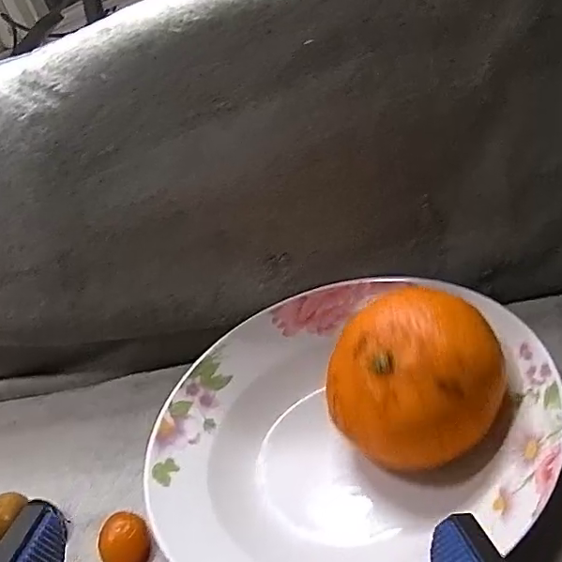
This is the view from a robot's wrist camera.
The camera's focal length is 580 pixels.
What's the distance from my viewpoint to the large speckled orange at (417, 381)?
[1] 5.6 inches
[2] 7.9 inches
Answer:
[2]
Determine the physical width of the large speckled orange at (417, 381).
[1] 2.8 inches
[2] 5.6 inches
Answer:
[1]
